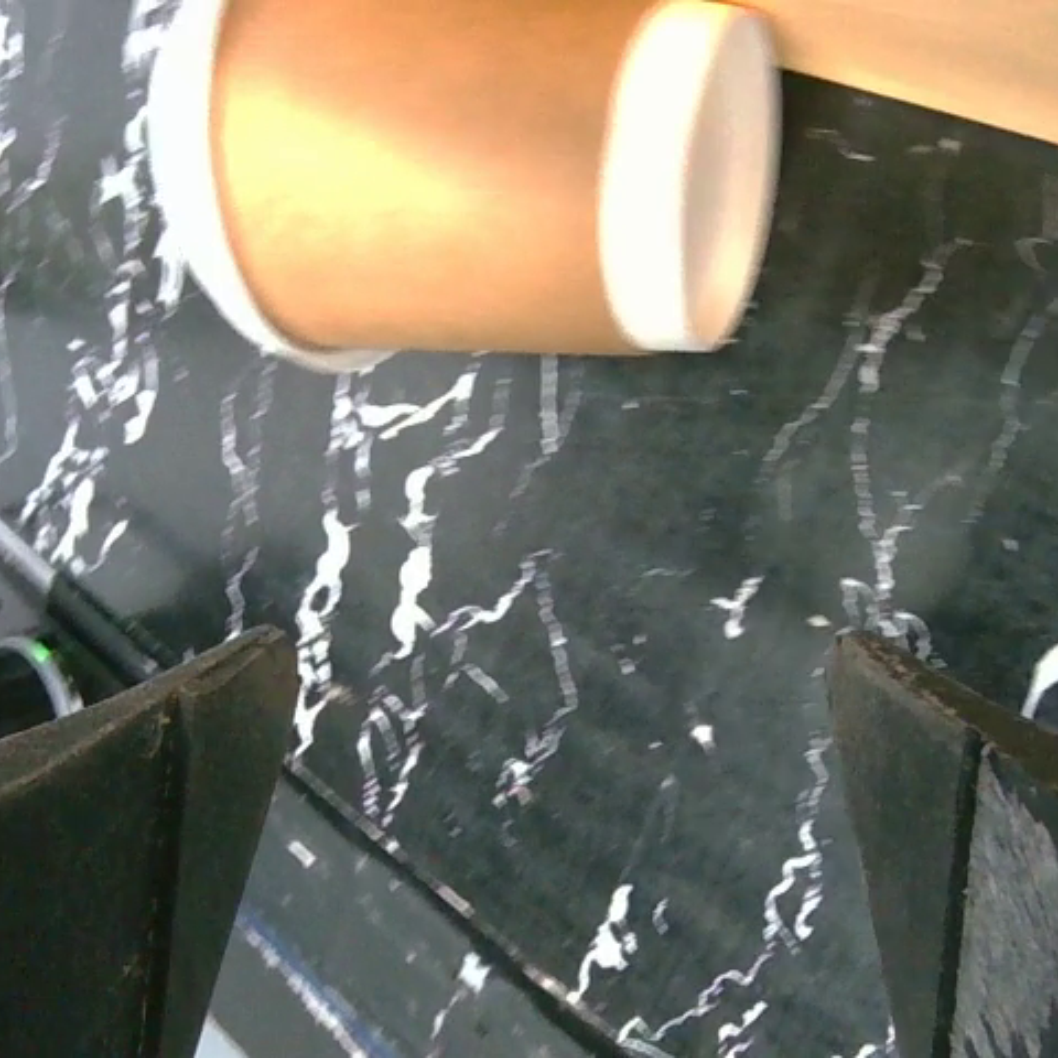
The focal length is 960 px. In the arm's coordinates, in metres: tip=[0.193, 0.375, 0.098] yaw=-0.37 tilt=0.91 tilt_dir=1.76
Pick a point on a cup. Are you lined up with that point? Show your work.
Cup: pixel (463, 175)
Spot straight below the gripper: (774, 572)
Gap right in the picture ~ -0.026 m
Gap up in the picture ~ 0.077 m
Picture right, in the arm's axes = (cos(yaw), sin(yaw)) = (cos(-0.37), sin(-0.37)) = (0.932, -0.362)
Picture up, in the arm's axes = (-sin(yaw), cos(yaw)) = (0.362, 0.932)
Move = gap right * picture right + gap up * picture up = -0.026 * (0.932, -0.362) + 0.077 * (0.362, 0.932) = (0.004, 0.081) m
Goal = tip + move = (0.193, 0.375) + (0.004, 0.081) = (0.197, 0.456) m
Length of the move = sqrt(0.004**2 + 0.081**2) = 0.081 m
Lined up (within 0.02 m)? 0.081 >= 0.02, so no
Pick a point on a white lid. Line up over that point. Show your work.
White lid: pixel (691, 142)
Spot straight below the gripper: (774, 572)
Gap right in the picture ~ 0.010 m (measured in the arm's xy plane; from this camera angle, the point appears left of the landing spot)
Gap up in the picture ~ 0.080 m
Picture right, in the arm's axes = (cos(yaw), sin(yaw)) = (cos(-0.37), sin(-0.37)) = (0.932, -0.362)
Picture up, in the arm's axes = (-sin(yaw), cos(yaw)) = (0.362, 0.932)
Move = gap right * picture right + gap up * picture up = 0.010 * (0.932, -0.362) + 0.080 * (0.362, 0.932) = (0.038, 0.071) m
Goal = tip + move = (0.193, 0.375) + (0.038, 0.071) = (0.231, 0.446) m
Length of the move = sqrt(0.038**2 + 0.071**2) = 0.081 m
Lined up before moving (within 0.02 m)? 0.081 >= 0.02, so no
